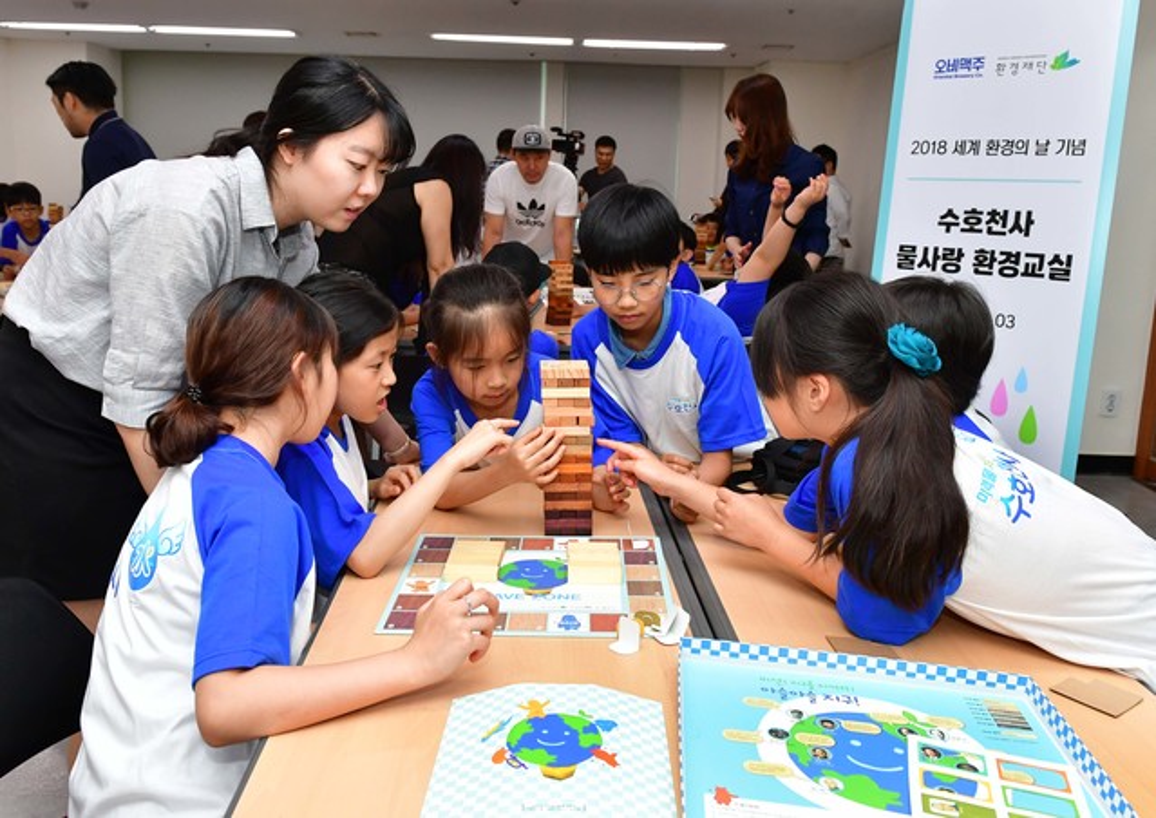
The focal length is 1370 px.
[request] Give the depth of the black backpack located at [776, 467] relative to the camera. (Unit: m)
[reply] 2.49
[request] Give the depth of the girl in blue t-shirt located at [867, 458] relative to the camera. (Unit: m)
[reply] 1.81
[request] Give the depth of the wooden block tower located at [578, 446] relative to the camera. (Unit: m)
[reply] 2.11
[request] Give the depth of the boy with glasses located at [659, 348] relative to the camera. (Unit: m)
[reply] 2.48
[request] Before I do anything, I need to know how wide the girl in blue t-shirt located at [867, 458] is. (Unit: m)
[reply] 0.44
